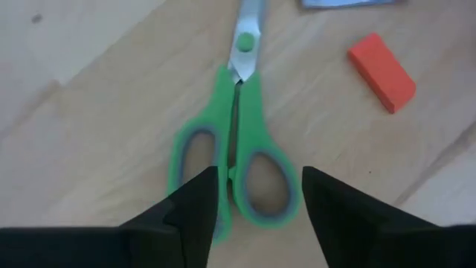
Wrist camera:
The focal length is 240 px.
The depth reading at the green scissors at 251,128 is one hundred thirty-four millimetres.
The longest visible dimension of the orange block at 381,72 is forty-eight millimetres.
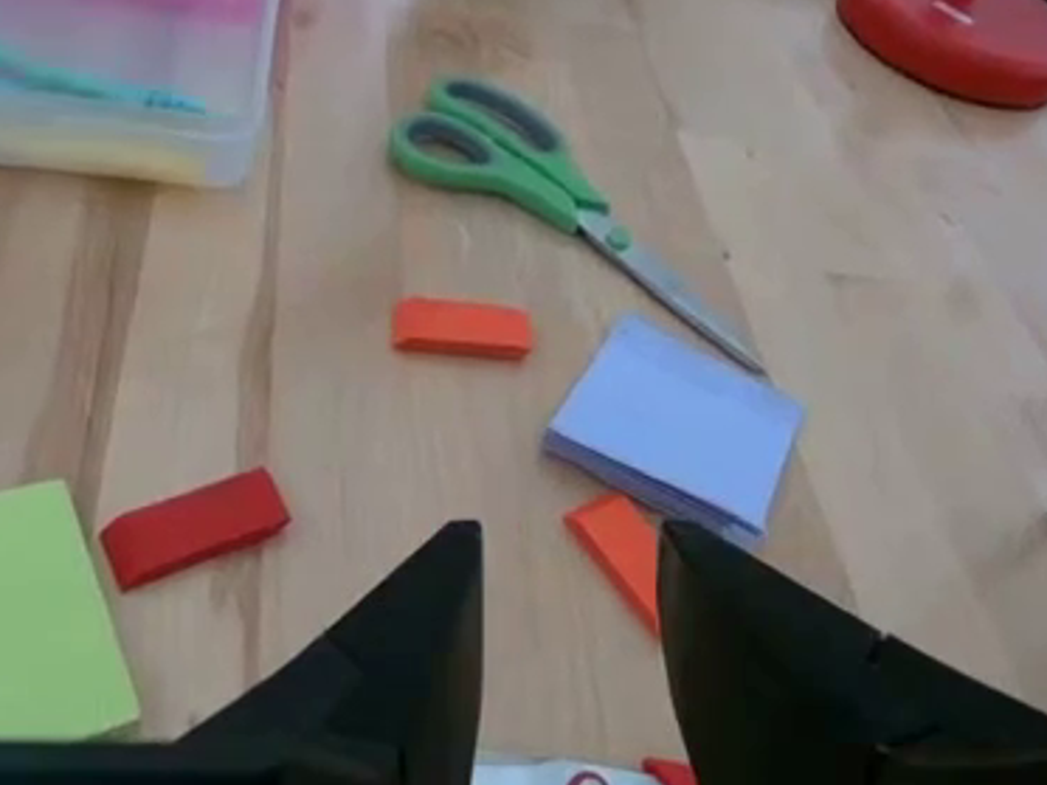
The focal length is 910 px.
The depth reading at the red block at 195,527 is two hundred fifty-five millimetres.
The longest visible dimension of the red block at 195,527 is fifty millimetres.
